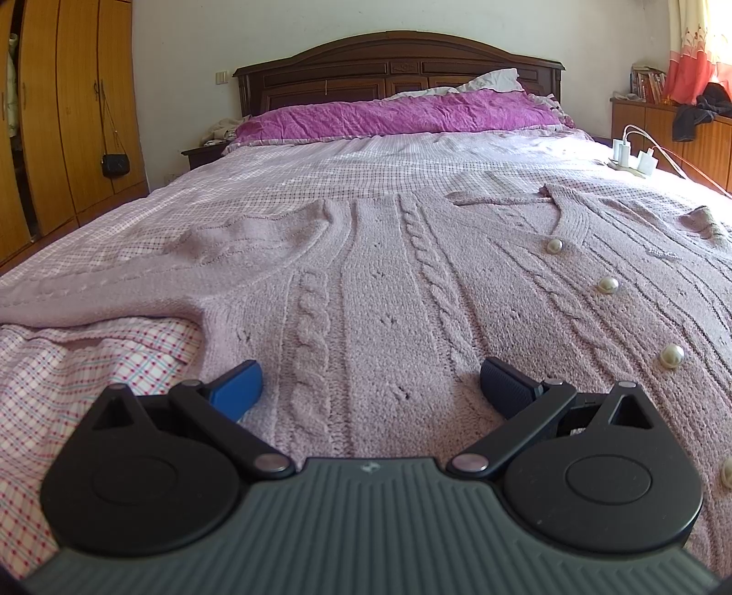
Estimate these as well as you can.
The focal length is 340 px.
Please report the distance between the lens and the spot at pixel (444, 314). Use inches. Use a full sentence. The camera is separated from the spot at pixel (444, 314) by 6.6 in.
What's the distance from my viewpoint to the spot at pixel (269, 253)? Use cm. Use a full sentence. Looking through the camera, the spot at pixel (269, 253) is about 25.3 cm away.
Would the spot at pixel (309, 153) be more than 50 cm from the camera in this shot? yes
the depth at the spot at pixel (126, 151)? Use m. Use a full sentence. From the viewpoint of this photo, the spot at pixel (126, 151) is 1.879 m away.
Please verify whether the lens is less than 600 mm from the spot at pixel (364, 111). no
